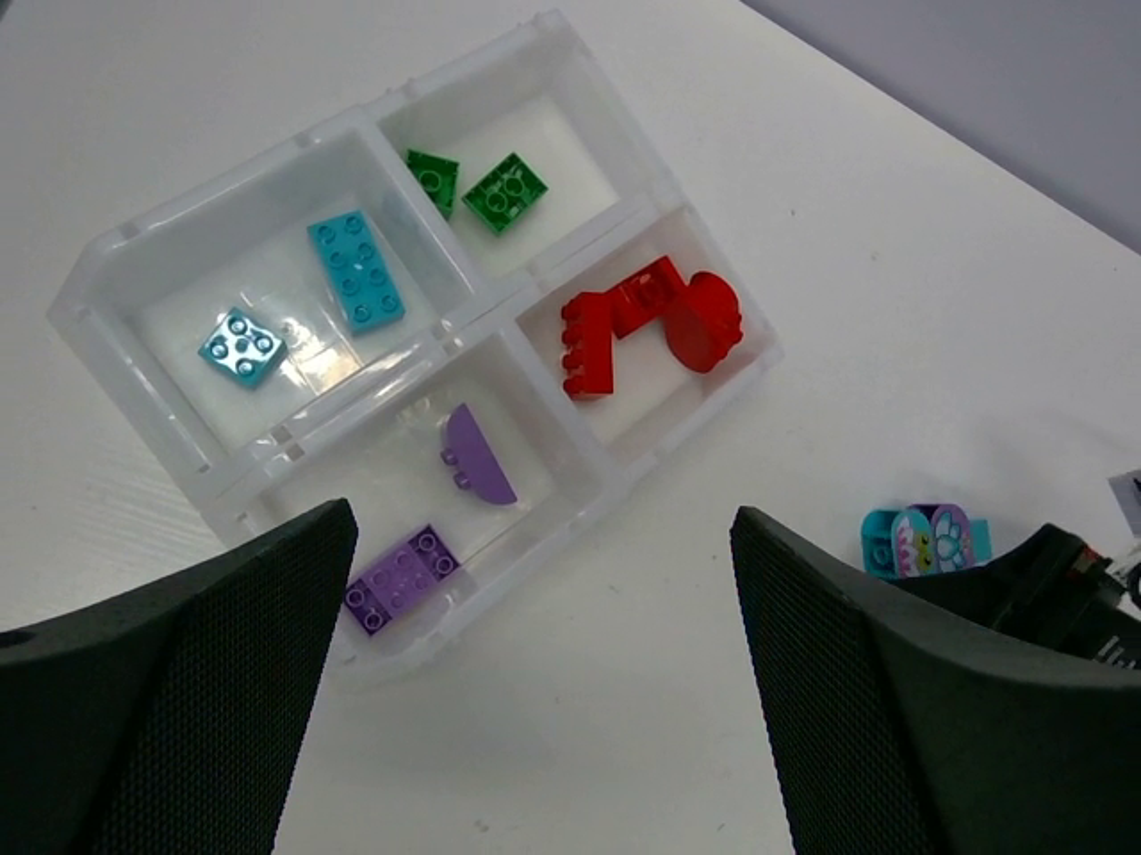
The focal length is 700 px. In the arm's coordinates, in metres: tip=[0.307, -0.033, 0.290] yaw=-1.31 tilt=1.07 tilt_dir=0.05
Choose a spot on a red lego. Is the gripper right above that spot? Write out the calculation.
Red lego: pixel (589, 360)
Going straight down, the gripper lands at: (396, 528)
Gap right in the picture ≈ 0.108 m
Gap up in the picture ≈ 0.103 m
Picture right, in the arm's axes = (cos(yaw), sin(yaw)) = (cos(-1.31), sin(-1.31)) = (0.258, -0.966)
Picture up, in the arm's axes = (-sin(yaw), cos(yaw)) = (0.966, 0.258)
Move = gap right × picture right + gap up × picture up = 0.108 × (0.258, -0.966) + 0.103 × (0.966, 0.258) = (0.127, -0.078) m
Goal = tip + move = (0.307, -0.033) + (0.127, -0.078) = (0.434, -0.111) m
Length of the move = √(0.127² + (-0.078)²) = 0.149 m
Lined up (within 0.02 m)? 0.149 ≥ 0.02, so no
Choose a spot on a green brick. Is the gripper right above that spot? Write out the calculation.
Green brick: pixel (505, 195)
Going straight down, the gripper lands at: (396, 528)
Gap right in the picture ≈ 0.053 m
Gap up in the picture ≈ 0.204 m
Picture right, in the arm's axes = (cos(yaw), sin(yaw)) = (cos(-1.31), sin(-1.31)) = (0.258, -0.966)
Picture up, in the arm's axes = (-sin(yaw), cos(yaw)) = (0.966, 0.258)
Move = gap right × picture right + gap up × picture up = 0.053 × (0.258, -0.966) + 0.204 × (0.966, 0.258) = (0.211, 0.001) m
Goal = tip + move = (0.307, -0.033) + (0.211, 0.001) = (0.518, -0.032) m
Length of the move = √(0.211² + 0.001²) = 0.211 m
Lined up (within 0.02 m)? 0.211 ≥ 0.02, so no
